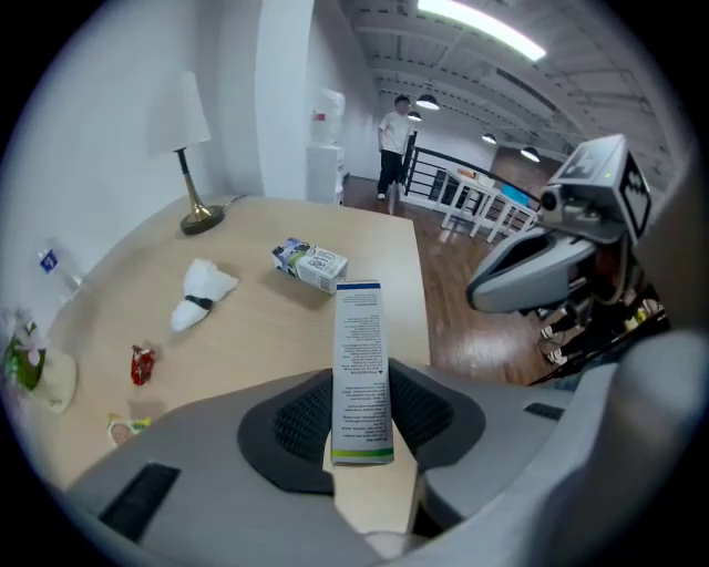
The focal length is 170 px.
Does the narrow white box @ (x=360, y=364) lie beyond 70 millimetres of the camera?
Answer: yes
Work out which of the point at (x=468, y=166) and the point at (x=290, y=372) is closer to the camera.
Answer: the point at (x=290, y=372)
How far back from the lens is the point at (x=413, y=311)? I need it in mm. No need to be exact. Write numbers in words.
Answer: two hundred fifty-one millimetres
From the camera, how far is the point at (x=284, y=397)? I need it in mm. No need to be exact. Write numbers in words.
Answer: sixty-five millimetres
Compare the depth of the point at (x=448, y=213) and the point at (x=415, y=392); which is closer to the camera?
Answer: the point at (x=415, y=392)
